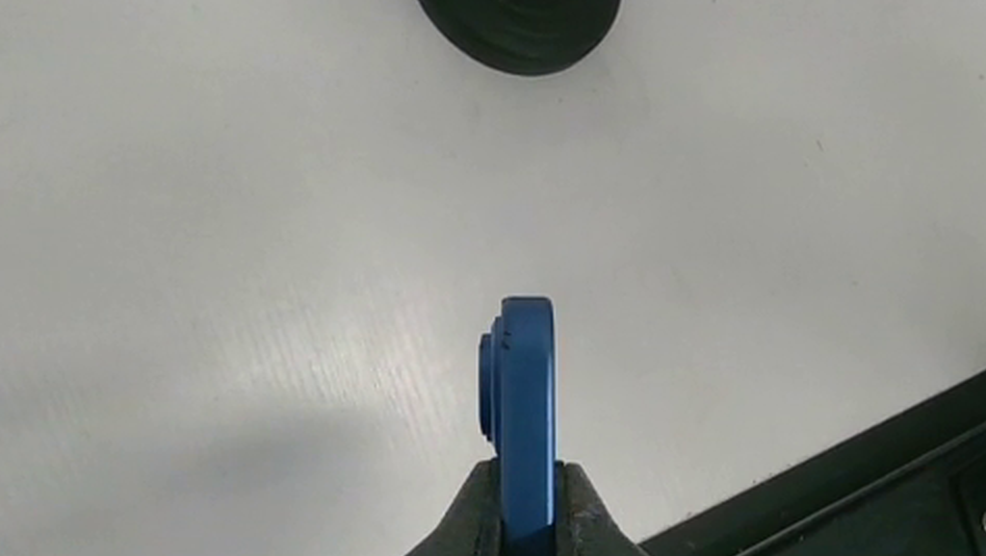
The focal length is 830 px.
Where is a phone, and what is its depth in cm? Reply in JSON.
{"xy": [527, 402], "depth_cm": 12.1}
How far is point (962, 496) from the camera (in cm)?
50.5
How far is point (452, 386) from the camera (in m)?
0.383
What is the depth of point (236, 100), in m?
0.349
